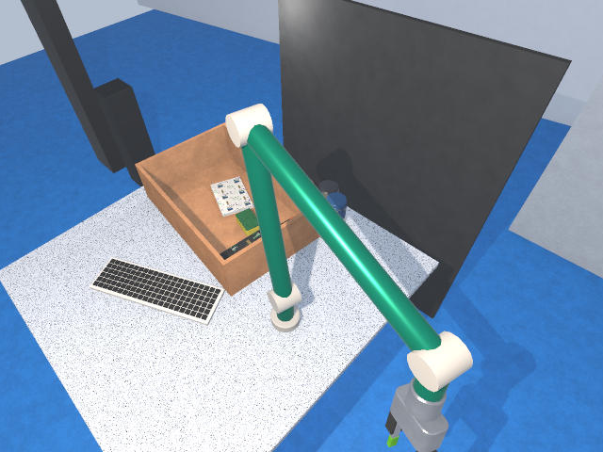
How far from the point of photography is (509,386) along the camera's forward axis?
191.9 cm

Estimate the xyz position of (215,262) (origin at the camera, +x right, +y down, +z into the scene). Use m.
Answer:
(-0.264, 0.109, 1.159)

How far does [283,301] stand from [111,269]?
63.5 cm

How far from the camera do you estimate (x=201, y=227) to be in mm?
1415

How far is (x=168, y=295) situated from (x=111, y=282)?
0.671 ft

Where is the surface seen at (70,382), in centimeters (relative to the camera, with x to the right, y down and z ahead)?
(-64.6, 43.7, 103.5)

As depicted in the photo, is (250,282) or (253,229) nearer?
(250,282)

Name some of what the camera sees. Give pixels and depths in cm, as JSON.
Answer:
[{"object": "keyboard", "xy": [159, 290], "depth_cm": 122.1}, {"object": "book", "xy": [232, 196], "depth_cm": 150.6}, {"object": "sponge", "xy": [247, 221], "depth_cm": 138.3}]

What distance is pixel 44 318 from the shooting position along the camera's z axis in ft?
3.810

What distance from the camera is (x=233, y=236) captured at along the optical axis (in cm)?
138.7

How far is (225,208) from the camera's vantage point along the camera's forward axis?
57.57 inches

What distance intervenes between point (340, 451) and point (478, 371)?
2.551 feet

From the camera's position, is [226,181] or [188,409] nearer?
[188,409]

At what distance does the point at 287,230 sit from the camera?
4.012 ft

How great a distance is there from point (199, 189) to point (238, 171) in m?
0.185

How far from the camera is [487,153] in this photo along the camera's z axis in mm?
1392

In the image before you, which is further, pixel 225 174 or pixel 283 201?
pixel 225 174

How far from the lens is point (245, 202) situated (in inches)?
58.38
